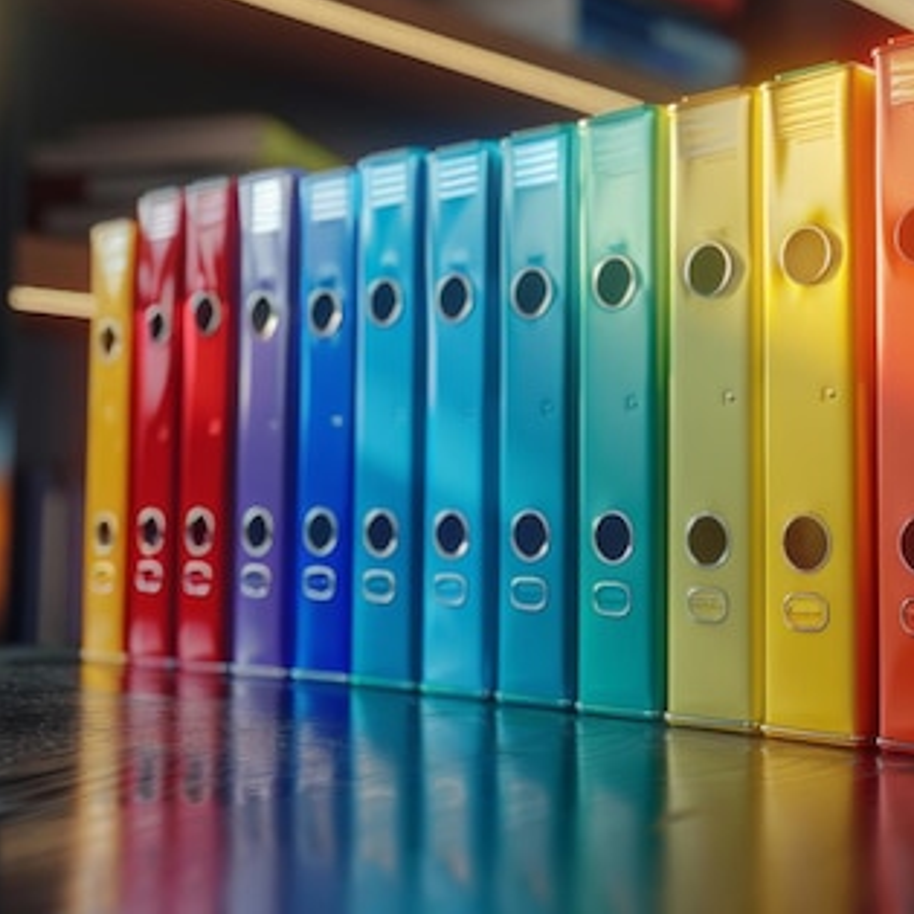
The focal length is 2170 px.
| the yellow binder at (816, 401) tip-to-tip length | 32.1 cm |
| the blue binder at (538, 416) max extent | 29.5 cm |
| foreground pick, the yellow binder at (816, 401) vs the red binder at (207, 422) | the yellow binder |
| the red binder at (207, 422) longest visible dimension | 28.2 cm |
